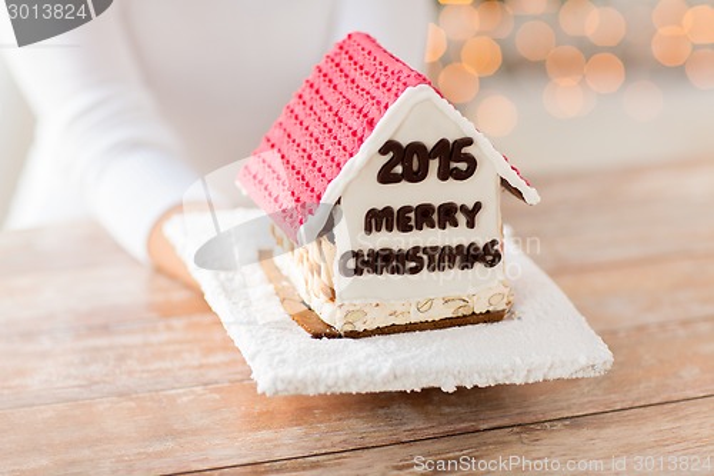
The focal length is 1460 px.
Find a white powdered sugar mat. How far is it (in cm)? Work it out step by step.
Position in the image: (391, 355)
Edges: (207, 299), (610, 363)
Size in pixels = √((610 - 207)² + (363 - 299)²) = 408 px
True size ≈ 26.3 cm
Distance from the camera = focal length × true size / size in pixels = 1460 × 26.3 / 408 = 94.1 cm
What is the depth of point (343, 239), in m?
0.938
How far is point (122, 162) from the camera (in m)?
1.213
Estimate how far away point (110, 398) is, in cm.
98.5
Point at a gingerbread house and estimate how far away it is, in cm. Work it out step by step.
Position in the image: (384, 199)
Edges: (313, 70), (456, 322)
Size in pixels = √((456 - 313)² + (322 - 70)²) = 290 px
True size ≈ 18.8 cm
Distance from the camera = focal length × true size / size in pixels = 1460 × 18.8 / 290 = 94.6 cm
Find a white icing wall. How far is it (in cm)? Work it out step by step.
Position in the image: (414, 195)
Edges: (399, 299), (439, 107)
Size in pixels = √((439 - 399)² + (299 - 107)²) = 196 px
True size ≈ 12.6 cm
Distance from the camera = focal length × true size / size in pixels = 1460 × 12.6 / 196 = 93.9 cm
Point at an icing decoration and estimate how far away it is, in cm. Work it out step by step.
Position in the image: (419, 259)
Edges: (339, 265), (500, 253)
Size in pixels = √((500 - 339)² + (265 - 253)²) = 161 px
True size ≈ 10.6 cm
Distance from the camera = focal length × true size / size in pixels = 1460 × 10.6 / 161 = 96.1 cm
